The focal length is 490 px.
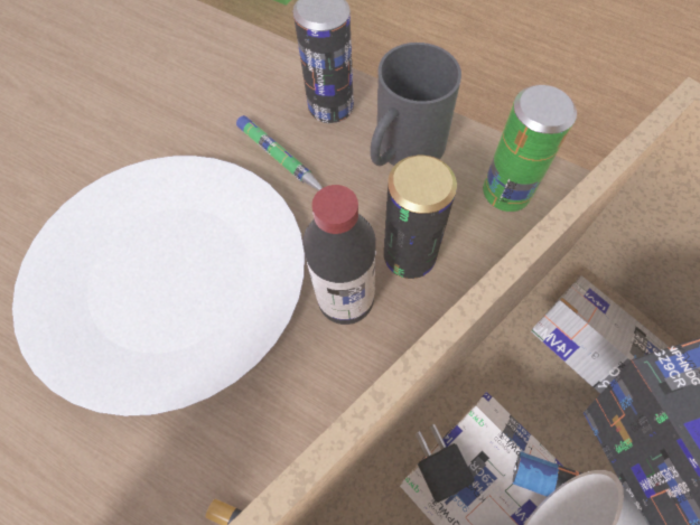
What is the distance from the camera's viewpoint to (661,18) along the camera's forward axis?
1841 millimetres

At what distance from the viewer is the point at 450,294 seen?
469 millimetres

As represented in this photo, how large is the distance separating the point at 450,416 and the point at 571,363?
0.11 meters

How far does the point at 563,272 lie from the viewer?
471 mm

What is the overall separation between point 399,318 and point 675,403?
28.0cm

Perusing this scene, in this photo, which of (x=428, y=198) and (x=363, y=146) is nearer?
(x=428, y=198)

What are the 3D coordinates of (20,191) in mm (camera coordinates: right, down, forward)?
(-342, -74, 536)

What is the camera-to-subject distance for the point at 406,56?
18.99 inches

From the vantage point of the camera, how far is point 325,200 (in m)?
0.32

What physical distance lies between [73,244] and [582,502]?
485 mm

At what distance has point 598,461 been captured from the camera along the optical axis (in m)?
0.40

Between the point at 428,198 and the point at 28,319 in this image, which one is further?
the point at 28,319

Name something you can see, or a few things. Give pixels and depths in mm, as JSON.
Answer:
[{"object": "mug", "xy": [409, 118], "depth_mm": 458}, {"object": "bottle", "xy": [341, 255], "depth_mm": 341}, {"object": "can", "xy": [417, 214], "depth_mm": 362}]

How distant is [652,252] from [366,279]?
0.24 metres

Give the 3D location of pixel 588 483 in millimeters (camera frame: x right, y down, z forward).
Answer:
(143, 132, 286)

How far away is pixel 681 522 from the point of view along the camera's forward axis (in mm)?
205

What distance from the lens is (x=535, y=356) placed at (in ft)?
1.43

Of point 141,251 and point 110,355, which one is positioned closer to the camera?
point 110,355
